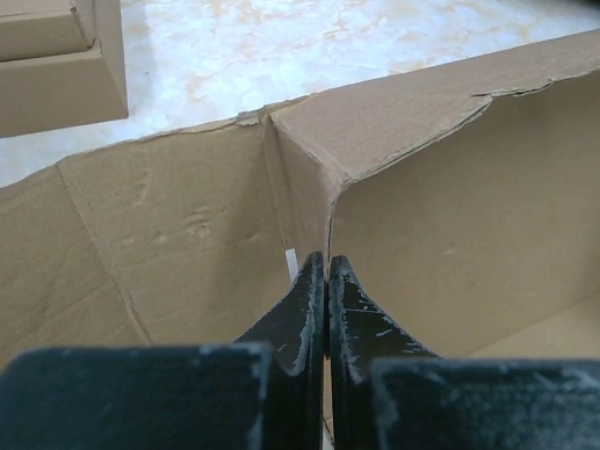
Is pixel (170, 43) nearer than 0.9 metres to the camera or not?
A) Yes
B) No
A)
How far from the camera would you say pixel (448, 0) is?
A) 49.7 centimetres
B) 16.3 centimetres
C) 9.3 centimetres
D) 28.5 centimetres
A)
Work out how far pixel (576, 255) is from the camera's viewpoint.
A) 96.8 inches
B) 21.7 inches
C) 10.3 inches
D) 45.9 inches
C)
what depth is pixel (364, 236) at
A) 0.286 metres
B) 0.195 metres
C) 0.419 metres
B)
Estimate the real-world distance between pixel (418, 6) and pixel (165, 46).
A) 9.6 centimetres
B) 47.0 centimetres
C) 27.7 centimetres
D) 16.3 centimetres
C)
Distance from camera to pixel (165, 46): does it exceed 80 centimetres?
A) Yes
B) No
B)
